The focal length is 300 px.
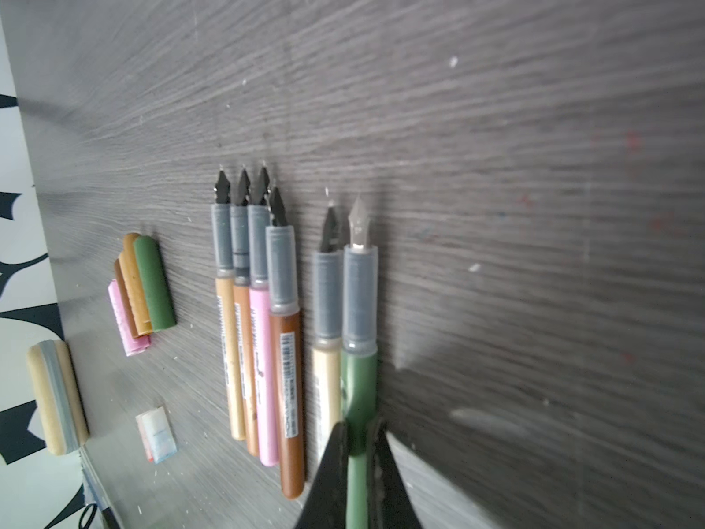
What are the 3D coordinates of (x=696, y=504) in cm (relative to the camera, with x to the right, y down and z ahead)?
(6.6, 4.3, 5.5)

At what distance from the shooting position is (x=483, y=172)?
69 millimetres

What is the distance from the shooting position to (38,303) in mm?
554

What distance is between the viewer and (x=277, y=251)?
107 millimetres

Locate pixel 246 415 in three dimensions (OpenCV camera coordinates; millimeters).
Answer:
(-49, 66, 139)

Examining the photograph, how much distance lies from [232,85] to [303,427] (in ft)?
0.454

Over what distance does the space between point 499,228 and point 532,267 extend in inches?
0.44

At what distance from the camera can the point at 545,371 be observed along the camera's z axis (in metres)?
0.068

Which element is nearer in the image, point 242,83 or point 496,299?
point 496,299

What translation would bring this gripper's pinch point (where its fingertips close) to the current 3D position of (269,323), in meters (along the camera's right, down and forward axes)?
(-0.033, -0.030, 0.021)

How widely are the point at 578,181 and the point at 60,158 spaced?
0.475 meters

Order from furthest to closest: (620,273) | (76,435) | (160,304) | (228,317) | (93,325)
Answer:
(76,435) > (93,325) > (160,304) > (228,317) > (620,273)

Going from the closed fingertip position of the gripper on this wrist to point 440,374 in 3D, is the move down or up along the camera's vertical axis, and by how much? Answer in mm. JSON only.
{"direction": "up", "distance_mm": 21}

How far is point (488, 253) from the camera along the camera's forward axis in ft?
0.235

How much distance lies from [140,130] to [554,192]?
0.224m

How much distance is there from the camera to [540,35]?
2.34 inches

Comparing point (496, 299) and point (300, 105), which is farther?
point (300, 105)

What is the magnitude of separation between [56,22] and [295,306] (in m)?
0.356

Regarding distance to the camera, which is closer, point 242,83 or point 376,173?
point 376,173

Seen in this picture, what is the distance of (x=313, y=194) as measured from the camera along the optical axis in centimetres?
10.5

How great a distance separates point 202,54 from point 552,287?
6.31 inches

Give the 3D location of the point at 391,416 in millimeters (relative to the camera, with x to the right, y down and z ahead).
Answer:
(13, 48, 98)

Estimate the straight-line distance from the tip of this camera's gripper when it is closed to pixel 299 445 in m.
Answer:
0.042

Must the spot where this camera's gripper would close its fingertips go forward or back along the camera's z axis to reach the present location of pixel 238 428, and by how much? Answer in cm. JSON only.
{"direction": "forward", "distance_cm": 5.4}

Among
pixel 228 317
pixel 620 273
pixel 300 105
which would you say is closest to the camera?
pixel 620 273

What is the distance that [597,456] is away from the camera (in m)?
0.063

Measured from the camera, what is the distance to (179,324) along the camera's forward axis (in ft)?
0.644
